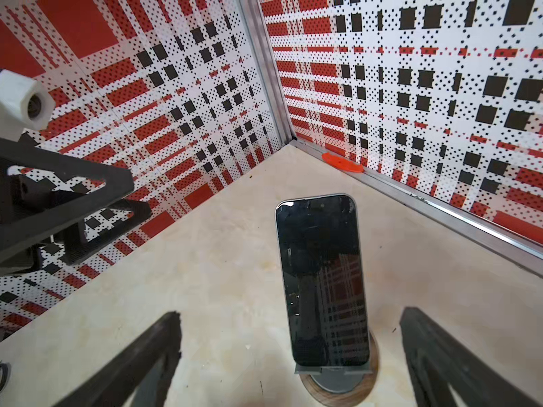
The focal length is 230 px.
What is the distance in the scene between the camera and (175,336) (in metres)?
0.098

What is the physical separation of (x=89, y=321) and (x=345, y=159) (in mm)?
579

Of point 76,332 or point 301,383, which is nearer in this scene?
point 301,383

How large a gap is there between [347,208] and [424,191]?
307 mm

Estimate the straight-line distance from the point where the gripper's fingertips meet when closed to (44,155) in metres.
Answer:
0.171

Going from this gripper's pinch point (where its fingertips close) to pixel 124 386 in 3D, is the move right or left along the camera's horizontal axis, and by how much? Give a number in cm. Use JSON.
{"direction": "left", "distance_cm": 5.0}

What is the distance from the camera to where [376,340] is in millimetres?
262

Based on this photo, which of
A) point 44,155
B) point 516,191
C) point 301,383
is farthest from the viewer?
point 516,191

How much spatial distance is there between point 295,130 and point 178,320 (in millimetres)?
606

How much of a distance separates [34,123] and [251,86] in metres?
0.443

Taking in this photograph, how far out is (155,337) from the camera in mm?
84

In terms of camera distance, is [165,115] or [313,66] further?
[165,115]

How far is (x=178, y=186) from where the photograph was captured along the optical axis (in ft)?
1.913

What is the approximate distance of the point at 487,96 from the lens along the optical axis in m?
0.251

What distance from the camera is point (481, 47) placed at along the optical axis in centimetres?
23.1

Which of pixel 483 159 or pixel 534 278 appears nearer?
pixel 534 278

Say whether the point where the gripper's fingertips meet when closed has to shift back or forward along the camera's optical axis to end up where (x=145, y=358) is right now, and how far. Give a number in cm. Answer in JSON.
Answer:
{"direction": "back", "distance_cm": 1.7}

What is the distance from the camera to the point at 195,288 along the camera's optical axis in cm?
39.7

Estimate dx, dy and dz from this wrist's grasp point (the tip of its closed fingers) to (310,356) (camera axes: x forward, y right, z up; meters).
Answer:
(0.116, 0.028, -0.083)

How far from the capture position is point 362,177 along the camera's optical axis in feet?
1.521

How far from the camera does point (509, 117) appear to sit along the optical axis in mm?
245

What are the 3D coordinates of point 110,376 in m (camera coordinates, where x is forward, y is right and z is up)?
(0.067, -0.044, -0.044)

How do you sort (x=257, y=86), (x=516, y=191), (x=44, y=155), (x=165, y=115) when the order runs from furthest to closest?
(x=257, y=86) → (x=165, y=115) → (x=516, y=191) → (x=44, y=155)

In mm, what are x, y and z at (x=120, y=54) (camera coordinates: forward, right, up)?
(419, -264, 246)

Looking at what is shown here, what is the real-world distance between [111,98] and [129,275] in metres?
0.312

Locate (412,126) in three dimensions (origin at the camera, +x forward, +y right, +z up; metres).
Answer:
(0.353, 0.232, 0.118)

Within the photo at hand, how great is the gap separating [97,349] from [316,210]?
41.4 cm
